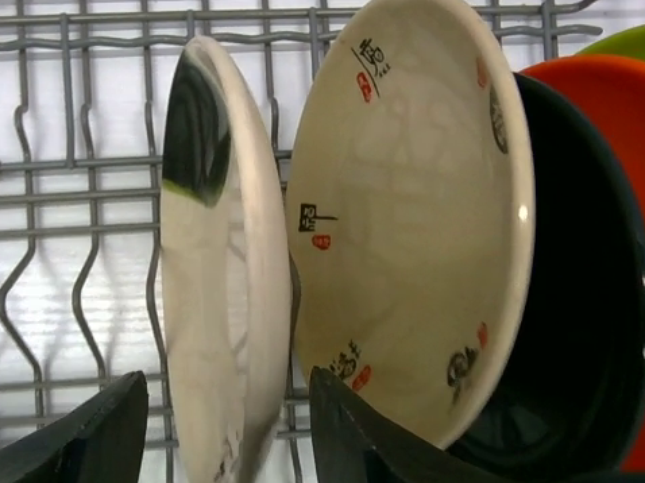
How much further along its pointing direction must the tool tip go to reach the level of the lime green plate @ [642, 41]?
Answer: About 93 mm
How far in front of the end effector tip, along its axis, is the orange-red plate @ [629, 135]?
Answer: About 51 mm
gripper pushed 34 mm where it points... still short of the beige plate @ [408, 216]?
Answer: Yes
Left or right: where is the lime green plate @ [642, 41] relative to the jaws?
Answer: Right
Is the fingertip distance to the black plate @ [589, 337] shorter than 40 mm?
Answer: No
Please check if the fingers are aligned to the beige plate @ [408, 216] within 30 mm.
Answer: No
